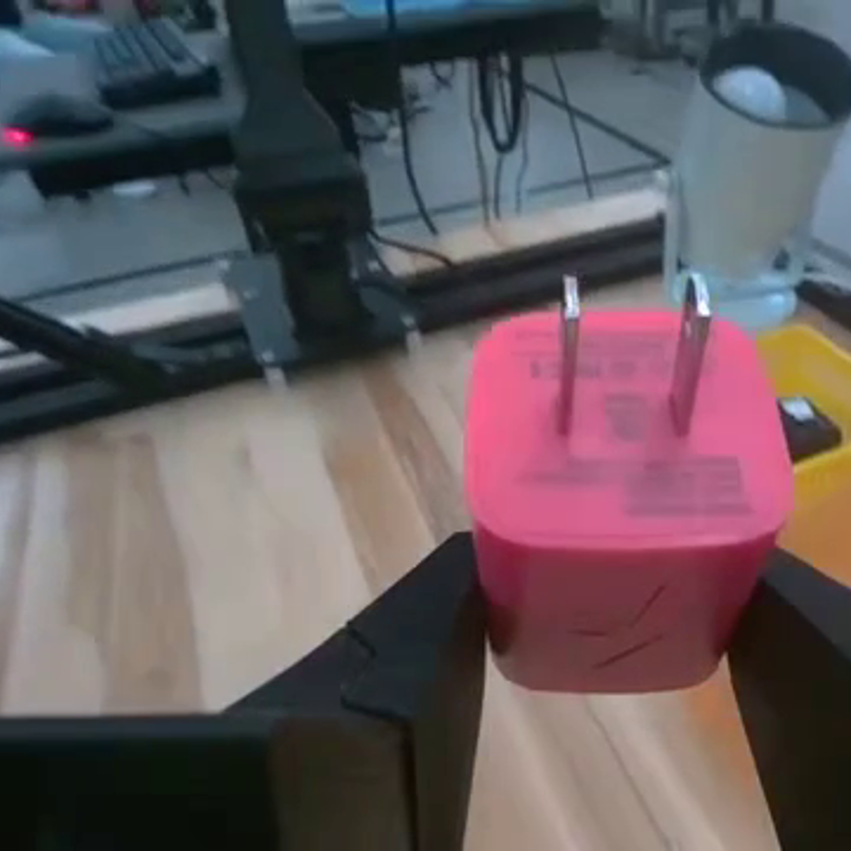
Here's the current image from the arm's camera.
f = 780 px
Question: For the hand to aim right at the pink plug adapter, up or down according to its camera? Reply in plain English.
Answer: Seen from the hand camera, aiming at the pink plug adapter calls for a shift up.

